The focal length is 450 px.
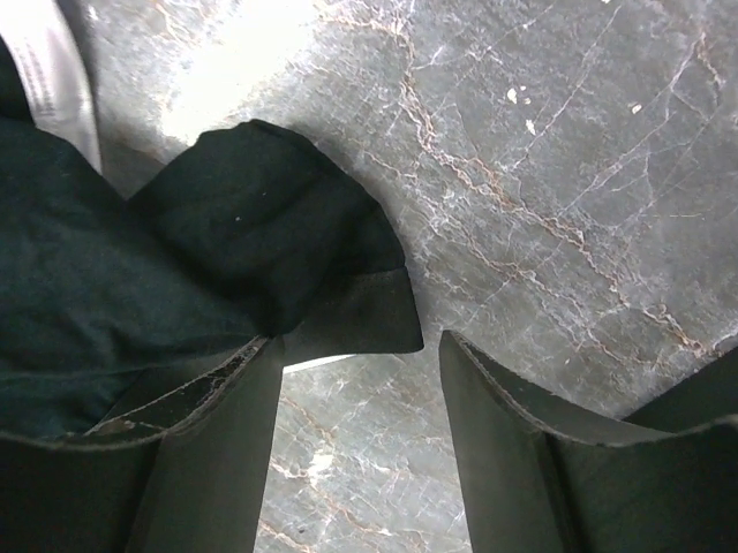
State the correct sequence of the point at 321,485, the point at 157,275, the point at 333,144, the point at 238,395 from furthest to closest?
1. the point at 321,485
2. the point at 333,144
3. the point at 157,275
4. the point at 238,395

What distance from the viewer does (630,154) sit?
13.3cm

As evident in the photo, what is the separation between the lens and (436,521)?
0.655ft

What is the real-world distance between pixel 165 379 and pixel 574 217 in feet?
0.47

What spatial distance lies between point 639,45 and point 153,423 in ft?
0.49

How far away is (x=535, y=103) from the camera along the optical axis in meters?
0.13

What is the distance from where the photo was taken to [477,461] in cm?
10.0

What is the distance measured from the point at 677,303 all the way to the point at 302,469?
16.1 cm

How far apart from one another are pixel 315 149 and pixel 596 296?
0.341 feet

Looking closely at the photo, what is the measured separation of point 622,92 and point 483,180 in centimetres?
4.5

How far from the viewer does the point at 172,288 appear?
0.12 meters

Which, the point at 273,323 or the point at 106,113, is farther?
the point at 106,113

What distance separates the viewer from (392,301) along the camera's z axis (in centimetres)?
15.4

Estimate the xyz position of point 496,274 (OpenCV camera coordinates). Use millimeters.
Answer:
(44, -1, 153)

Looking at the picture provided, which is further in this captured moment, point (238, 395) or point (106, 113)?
point (106, 113)

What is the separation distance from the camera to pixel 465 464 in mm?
114

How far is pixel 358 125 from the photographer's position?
142 millimetres

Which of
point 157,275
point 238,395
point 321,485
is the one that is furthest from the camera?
point 321,485

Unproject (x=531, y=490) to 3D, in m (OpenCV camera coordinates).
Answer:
(0.025, 0.033, 0.069)

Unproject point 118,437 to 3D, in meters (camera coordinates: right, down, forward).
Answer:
(-0.036, 0.023, 0.065)

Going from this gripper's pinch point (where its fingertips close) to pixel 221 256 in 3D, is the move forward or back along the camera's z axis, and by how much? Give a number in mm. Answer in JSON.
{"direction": "back", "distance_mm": 25}

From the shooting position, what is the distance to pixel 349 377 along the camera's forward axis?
178 millimetres

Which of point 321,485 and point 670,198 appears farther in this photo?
point 321,485

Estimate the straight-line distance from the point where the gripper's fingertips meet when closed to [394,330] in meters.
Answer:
0.01

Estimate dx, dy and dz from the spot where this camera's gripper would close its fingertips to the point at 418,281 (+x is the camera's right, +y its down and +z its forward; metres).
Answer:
(0.020, -0.019, 0.009)

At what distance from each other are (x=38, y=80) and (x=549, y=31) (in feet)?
0.50

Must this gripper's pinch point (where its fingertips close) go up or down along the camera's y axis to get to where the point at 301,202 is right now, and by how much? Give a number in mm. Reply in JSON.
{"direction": "up", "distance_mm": 42}
